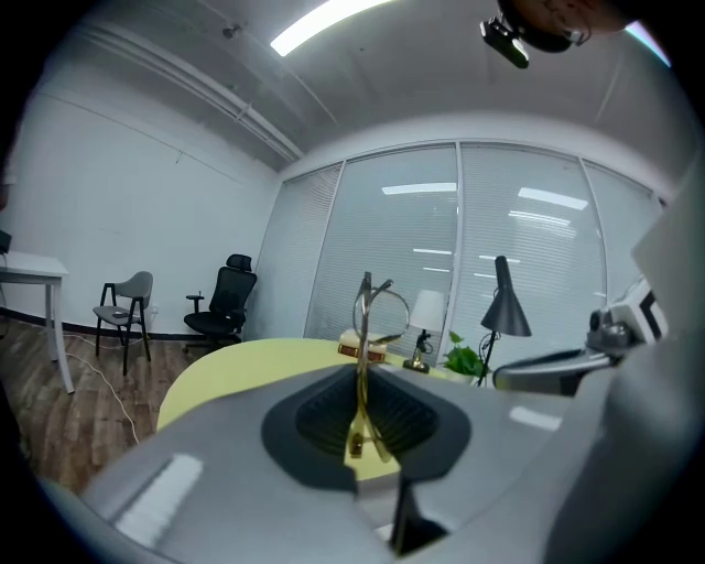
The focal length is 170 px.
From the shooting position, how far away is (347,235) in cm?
137.8

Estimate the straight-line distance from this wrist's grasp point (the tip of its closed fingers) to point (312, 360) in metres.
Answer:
0.607

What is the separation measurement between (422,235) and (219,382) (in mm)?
1244

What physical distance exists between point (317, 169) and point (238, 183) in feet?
3.595

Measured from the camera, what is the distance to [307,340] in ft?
2.769

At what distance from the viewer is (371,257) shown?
1.229 m

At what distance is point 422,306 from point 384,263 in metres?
0.516

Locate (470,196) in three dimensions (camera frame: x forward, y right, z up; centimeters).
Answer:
(94.4, 79.5, 58.2)

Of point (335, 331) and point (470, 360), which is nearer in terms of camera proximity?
point (470, 360)

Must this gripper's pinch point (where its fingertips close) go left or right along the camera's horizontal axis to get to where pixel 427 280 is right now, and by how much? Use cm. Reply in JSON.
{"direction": "right", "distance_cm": 45.0}

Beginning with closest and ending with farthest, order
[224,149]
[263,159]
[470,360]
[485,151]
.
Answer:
[470,360]
[485,151]
[224,149]
[263,159]

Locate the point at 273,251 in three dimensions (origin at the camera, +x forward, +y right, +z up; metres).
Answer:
(1.890, -1.001, 0.352)

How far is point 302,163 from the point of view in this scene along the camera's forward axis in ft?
6.550

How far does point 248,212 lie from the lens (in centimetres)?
192.4

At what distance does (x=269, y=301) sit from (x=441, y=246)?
69.94 inches

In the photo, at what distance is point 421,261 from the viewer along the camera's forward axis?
1.046m

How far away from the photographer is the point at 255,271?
2054 mm

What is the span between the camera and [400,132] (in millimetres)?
1315

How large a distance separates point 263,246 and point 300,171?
114.0 centimetres

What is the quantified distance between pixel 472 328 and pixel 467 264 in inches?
15.12

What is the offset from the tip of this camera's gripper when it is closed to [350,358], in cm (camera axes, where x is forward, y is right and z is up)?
(61.4, -3.1, -30.7)

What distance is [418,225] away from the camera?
1097 mm

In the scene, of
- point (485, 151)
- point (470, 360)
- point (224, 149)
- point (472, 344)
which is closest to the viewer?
point (470, 360)

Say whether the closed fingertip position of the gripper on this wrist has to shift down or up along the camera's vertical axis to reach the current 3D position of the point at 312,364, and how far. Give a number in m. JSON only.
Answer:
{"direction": "down", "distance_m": 0.270}

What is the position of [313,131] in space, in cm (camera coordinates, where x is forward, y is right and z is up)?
(207.9, -67.7, 237.8)

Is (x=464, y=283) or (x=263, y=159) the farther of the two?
(x=263, y=159)

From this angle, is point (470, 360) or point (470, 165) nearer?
point (470, 360)
